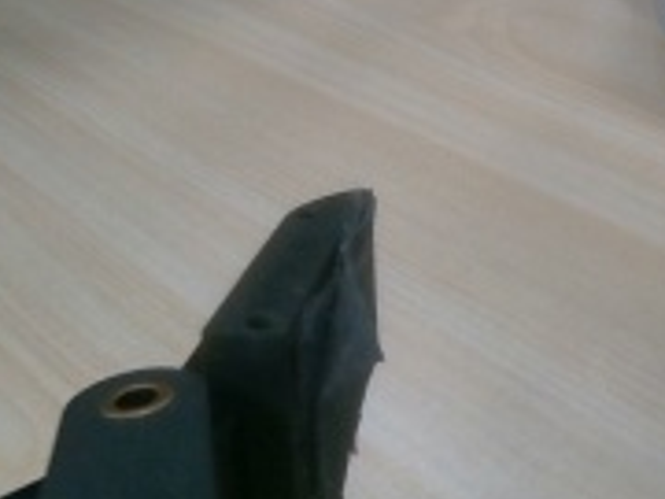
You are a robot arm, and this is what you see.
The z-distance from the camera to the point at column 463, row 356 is 18 cm.
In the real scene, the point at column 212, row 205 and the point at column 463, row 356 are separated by 9 cm, point to point.
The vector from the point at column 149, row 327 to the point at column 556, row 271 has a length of 10 cm.
